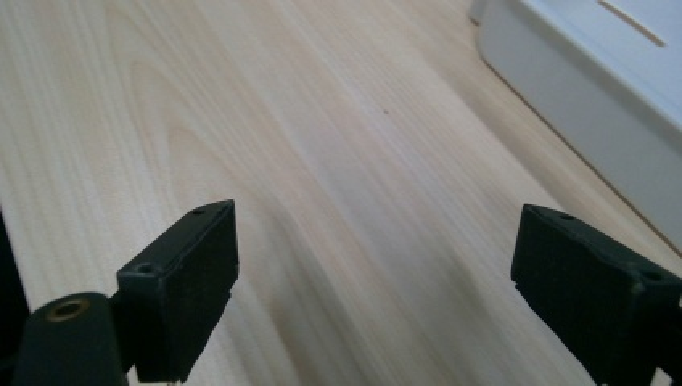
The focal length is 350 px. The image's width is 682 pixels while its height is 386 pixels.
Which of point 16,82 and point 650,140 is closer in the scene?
point 650,140

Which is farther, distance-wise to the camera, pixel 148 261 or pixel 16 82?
pixel 16 82

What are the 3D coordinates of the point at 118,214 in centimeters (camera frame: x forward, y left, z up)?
(13.7, 8.7, -0.8)

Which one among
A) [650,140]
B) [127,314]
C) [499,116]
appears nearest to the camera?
[127,314]

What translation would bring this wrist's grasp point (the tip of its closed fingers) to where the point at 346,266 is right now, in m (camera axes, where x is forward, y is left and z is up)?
(0.013, 0.007, -0.018)

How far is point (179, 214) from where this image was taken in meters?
0.136

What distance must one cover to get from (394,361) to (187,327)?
0.072 m

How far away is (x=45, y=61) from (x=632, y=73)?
23.9 centimetres

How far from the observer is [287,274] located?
0.126 m

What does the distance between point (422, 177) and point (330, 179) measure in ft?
0.118

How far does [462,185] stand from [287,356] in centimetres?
8.9

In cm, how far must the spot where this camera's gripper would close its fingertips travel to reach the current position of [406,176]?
3.4

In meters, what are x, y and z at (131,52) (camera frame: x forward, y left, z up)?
(0.166, 0.100, 0.068)

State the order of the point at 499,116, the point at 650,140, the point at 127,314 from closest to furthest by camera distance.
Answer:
the point at 127,314, the point at 650,140, the point at 499,116

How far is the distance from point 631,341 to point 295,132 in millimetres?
122

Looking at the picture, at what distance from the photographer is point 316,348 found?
0.117m

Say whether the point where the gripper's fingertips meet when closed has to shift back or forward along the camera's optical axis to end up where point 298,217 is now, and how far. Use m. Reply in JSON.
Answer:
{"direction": "forward", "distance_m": 0.021}

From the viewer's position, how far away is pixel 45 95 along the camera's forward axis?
0.522 feet

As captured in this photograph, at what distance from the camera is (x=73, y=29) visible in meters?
0.173

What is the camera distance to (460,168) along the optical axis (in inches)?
5.41

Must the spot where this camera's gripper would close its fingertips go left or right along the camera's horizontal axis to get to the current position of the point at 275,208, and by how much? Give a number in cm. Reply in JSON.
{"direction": "left", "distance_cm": 3.4}

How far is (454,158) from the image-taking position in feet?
0.456

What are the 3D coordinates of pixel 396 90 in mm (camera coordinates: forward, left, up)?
(151, -25, 45)

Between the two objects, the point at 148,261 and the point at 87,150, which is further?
the point at 87,150

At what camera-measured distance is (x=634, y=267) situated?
63 mm

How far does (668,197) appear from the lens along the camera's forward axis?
0.372 feet

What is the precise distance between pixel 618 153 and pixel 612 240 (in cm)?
6.7
